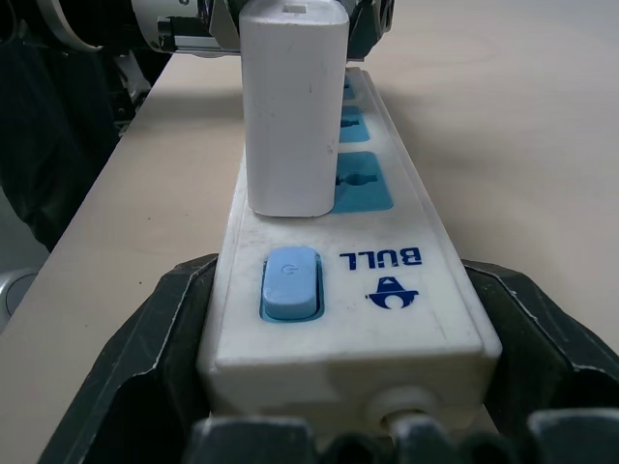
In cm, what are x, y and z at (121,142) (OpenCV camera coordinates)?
(-11.0, -5.4, 22.8)

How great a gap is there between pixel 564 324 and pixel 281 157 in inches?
2.46

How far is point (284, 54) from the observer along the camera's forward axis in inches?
2.97

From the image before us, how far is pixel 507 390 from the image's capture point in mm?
67

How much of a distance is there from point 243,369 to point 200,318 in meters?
0.014

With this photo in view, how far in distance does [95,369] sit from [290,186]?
0.053 meters

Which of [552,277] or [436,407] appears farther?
[552,277]

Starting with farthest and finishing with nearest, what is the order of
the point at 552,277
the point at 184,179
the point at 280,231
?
the point at 184,179 → the point at 552,277 → the point at 280,231

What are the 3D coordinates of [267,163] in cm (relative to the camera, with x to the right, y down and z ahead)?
(-0.8, -1.6, 8.8)

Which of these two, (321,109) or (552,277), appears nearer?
(321,109)

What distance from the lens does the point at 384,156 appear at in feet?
0.385

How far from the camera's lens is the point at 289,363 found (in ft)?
0.211

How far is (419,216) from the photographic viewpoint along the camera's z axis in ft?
0.297

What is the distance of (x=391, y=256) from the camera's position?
3.17 inches

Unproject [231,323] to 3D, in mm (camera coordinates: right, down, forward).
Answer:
(-13, 17, 70)

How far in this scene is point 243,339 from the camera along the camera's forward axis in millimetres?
67

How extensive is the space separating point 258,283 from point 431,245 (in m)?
0.038

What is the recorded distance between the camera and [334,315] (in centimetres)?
7.1

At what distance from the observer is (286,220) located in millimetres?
92

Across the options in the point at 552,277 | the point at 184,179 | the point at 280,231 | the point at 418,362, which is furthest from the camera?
the point at 184,179

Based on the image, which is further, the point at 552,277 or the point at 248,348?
the point at 552,277

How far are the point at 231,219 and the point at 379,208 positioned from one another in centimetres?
3.7
